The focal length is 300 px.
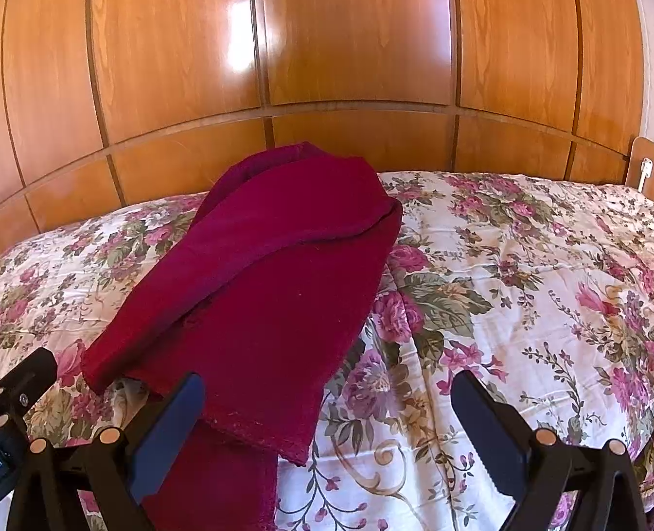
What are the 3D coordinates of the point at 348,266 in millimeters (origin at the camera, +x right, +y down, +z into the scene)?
(19, 1, 265)

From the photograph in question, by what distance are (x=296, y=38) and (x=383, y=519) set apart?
67.4 centimetres

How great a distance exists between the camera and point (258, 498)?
12.0 cm

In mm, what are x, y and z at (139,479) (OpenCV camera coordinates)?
(-49, 55, 51)

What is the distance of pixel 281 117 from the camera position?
54.3 cm

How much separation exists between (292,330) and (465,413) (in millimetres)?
123

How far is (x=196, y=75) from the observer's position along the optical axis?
47.1cm

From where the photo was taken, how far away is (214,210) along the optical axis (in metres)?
0.309

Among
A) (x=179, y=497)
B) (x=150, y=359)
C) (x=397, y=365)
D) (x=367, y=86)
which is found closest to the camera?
(x=179, y=497)

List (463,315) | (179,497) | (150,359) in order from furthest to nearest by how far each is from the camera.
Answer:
(463,315) → (150,359) → (179,497)

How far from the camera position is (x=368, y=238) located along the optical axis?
326 mm

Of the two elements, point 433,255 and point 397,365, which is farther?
point 433,255

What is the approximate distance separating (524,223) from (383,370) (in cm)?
36.3

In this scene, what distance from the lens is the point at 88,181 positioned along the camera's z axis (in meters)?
0.557

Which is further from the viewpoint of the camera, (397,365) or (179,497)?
(397,365)

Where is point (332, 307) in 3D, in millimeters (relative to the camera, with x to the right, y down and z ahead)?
(4, 30, 213)

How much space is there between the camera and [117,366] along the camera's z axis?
6.65 inches

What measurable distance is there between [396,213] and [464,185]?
0.227 m

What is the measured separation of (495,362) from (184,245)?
295mm

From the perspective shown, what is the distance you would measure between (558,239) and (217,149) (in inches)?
25.79

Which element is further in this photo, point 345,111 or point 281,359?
point 345,111

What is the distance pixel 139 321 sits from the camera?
19.1 centimetres

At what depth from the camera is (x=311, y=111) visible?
54.2cm
